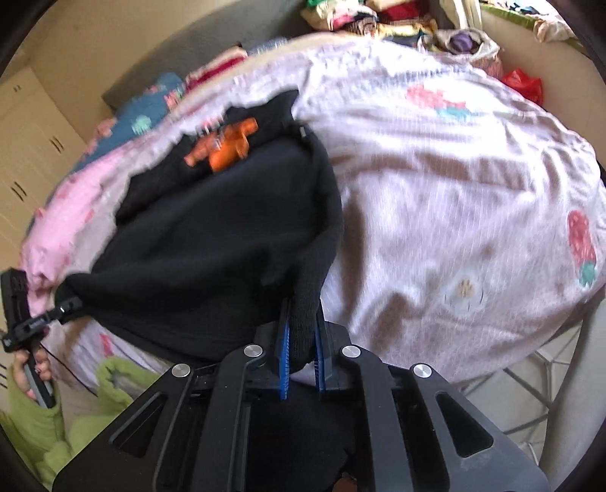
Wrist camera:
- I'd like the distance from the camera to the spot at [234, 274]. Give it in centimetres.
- Depth: 18.3 cm.
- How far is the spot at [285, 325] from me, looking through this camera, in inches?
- 3.7 in from the camera.
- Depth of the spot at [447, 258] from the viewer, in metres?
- That's 0.133 m.
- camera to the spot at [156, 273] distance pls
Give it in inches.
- The spot at [156, 273] sits about 8.4 in away.
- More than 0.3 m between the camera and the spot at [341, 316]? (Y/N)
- N
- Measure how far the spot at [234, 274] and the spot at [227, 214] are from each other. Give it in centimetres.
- 6.7 cm or so.
